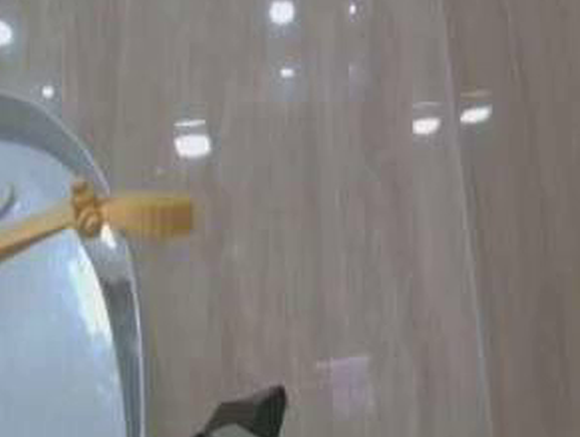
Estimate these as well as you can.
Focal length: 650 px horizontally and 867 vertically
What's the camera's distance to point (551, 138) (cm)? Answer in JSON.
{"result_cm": 46.6}

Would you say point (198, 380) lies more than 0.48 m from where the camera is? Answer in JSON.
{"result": true}

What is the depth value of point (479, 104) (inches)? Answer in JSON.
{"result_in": 26.4}

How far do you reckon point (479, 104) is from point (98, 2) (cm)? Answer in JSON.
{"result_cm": 47.4}

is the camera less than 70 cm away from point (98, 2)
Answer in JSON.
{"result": false}

